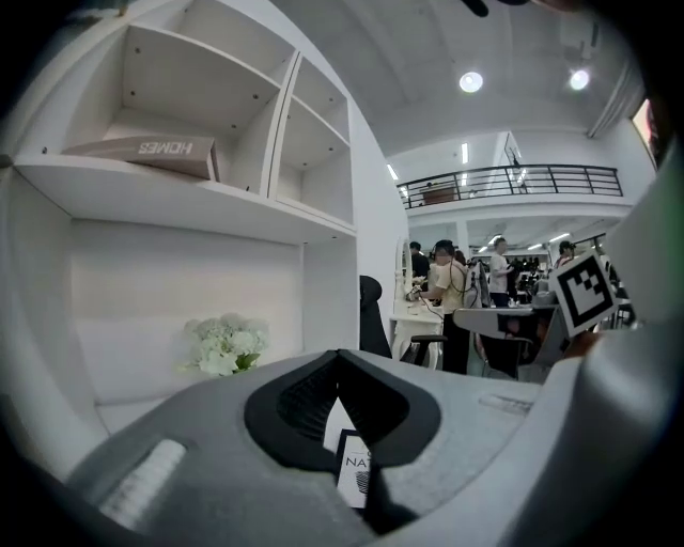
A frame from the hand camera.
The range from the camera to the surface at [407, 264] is 74.9 in.
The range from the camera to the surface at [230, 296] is 15.7 in.
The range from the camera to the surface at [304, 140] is 16.8 in.
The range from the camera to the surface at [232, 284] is 15.9 in.
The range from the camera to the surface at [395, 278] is 63.4 in.
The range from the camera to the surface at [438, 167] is 145.8 in.
